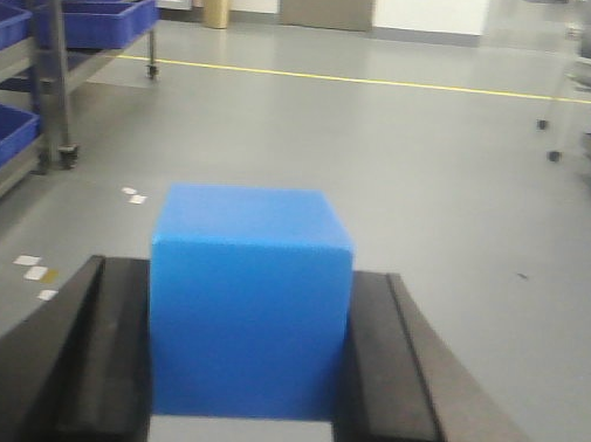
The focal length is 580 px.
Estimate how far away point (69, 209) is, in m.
2.200
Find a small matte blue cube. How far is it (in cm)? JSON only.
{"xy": [252, 277], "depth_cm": 9.3}
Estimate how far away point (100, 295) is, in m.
0.099
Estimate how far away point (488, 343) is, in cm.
161.9
